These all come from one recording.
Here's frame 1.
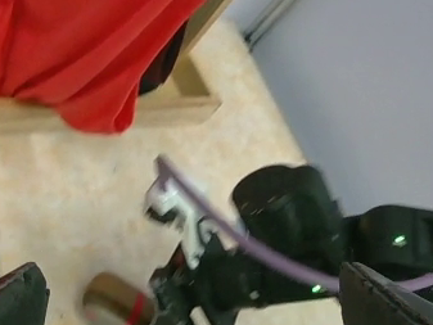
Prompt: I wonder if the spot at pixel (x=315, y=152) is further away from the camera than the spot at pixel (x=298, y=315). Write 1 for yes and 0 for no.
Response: 1

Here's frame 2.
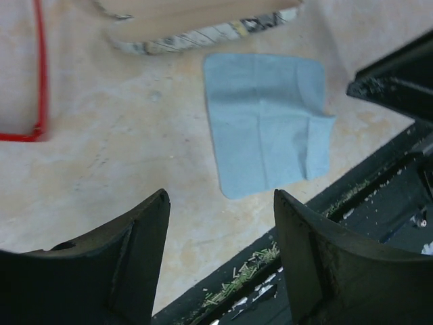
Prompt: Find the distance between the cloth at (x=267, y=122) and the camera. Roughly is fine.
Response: Around 260mm.

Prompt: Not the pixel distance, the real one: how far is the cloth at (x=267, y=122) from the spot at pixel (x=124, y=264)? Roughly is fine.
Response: Around 206mm.

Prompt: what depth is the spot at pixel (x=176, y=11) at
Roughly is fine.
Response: Around 225mm.

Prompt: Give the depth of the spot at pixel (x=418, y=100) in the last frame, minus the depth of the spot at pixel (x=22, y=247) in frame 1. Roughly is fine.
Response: -304mm.

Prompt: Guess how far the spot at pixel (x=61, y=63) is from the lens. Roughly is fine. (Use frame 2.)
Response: Around 196mm.

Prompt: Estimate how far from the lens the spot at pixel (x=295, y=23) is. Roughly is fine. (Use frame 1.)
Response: Around 1048mm.

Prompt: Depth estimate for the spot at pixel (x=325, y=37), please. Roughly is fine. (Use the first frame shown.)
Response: Around 1000mm.

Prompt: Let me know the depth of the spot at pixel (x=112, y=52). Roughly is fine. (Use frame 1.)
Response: Around 448mm.

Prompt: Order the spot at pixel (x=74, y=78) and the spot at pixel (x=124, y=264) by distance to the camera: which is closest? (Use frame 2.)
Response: The spot at pixel (x=124, y=264).

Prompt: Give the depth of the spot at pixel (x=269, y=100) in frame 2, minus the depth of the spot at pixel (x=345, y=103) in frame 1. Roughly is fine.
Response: -714mm.

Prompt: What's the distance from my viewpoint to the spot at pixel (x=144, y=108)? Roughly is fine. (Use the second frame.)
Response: Around 219mm.

